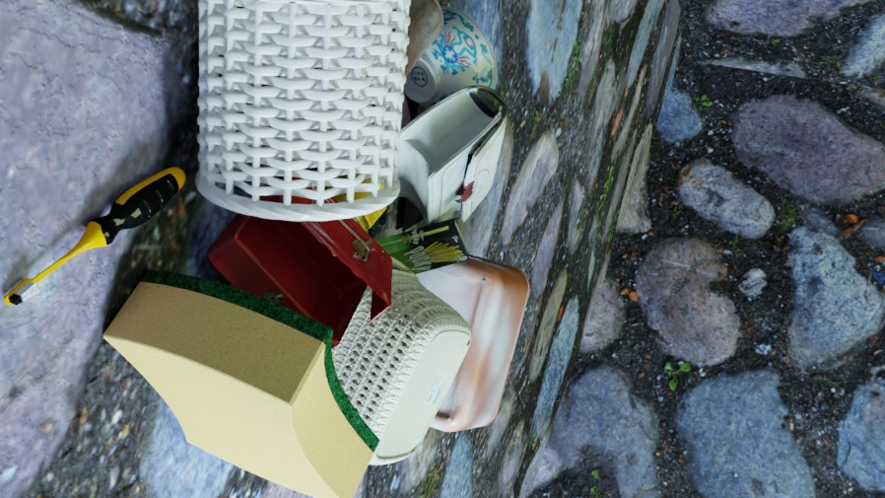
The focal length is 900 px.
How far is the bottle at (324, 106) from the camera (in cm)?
100.6
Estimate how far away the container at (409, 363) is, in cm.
113.8
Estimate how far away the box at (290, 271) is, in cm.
91.1
